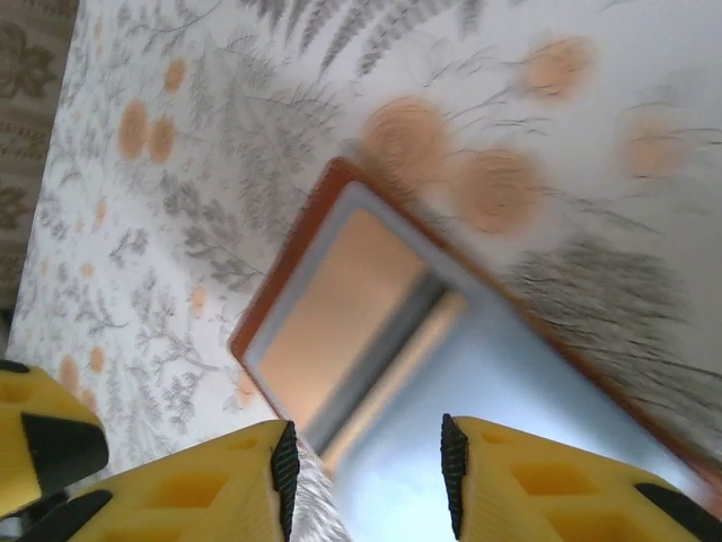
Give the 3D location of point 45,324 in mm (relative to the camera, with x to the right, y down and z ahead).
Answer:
(-276, 47, 378)

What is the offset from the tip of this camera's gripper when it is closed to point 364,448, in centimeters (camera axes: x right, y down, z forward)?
(-0.1, 2.7, 6.1)

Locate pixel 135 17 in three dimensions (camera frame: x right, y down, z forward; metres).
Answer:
(-0.155, -0.172, 0.296)

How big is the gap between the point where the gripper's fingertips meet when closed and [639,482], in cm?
4.9

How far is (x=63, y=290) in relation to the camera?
35.4 cm

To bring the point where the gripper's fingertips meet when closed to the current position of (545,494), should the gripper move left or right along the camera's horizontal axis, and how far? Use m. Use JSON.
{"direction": "right", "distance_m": 0.028}

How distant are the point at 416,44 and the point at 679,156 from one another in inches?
3.76

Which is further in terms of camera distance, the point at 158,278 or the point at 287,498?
the point at 158,278

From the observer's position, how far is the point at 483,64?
0.146 metres

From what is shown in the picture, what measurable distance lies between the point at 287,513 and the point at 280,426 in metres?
0.016

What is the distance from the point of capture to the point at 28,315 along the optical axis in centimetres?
40.4

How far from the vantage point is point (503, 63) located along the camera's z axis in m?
0.142

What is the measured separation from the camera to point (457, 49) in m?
0.151

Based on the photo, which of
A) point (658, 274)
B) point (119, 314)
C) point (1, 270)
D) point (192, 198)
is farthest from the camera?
point (1, 270)

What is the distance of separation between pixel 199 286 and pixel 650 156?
0.210 metres

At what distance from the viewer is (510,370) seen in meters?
0.126

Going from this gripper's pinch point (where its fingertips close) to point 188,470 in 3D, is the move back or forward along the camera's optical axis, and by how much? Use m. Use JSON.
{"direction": "back", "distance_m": 0.024}

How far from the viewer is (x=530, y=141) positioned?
13.5cm

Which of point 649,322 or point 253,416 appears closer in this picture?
point 649,322

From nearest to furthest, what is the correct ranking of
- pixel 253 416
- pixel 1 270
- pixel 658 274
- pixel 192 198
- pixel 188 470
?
1. pixel 188 470
2. pixel 658 274
3. pixel 253 416
4. pixel 192 198
5. pixel 1 270

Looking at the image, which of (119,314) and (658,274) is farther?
(119,314)

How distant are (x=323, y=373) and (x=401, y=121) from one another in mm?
99

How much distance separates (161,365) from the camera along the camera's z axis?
0.852ft

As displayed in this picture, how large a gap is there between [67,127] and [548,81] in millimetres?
388

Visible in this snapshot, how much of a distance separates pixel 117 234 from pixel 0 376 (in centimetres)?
18.5

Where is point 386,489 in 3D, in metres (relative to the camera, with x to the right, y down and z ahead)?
(0.007, 0.074, 0.149)

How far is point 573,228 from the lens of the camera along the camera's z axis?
12.8 centimetres
